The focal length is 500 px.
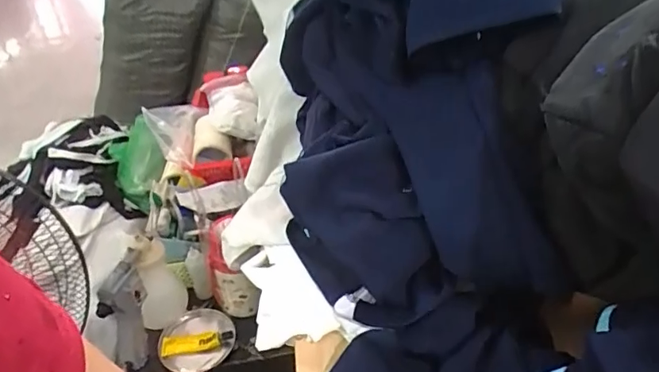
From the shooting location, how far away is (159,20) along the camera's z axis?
248.8 cm

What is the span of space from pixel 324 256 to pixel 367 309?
72 millimetres

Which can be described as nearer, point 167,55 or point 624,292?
point 624,292

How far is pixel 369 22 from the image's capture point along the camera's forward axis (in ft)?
1.944

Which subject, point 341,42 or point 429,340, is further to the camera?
point 341,42

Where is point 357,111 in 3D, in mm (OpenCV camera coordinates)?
(31, -82, 555)

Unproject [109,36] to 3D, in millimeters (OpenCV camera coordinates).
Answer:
(-1008, -685, 2298)

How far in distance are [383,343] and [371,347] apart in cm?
1.2

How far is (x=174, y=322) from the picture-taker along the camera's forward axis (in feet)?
3.404

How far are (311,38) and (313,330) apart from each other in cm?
41.5

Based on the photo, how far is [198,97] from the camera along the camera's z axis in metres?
1.545

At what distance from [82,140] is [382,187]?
1.393 meters

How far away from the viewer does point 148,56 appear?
8.479 ft

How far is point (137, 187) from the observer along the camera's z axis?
1.482 m

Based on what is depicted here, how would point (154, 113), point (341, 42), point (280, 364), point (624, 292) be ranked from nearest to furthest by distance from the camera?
1. point (624, 292)
2. point (341, 42)
3. point (280, 364)
4. point (154, 113)

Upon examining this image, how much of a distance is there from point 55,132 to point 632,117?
167.0 centimetres

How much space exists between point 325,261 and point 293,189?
85 mm

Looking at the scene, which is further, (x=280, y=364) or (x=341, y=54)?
(x=280, y=364)

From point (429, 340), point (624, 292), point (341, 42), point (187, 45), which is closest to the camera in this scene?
point (624, 292)

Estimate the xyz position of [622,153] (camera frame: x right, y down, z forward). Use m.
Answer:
(0.199, -0.022, 0.339)

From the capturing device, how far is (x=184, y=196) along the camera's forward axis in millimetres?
1172

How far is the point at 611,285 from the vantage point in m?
0.454

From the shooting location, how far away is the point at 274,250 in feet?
2.019
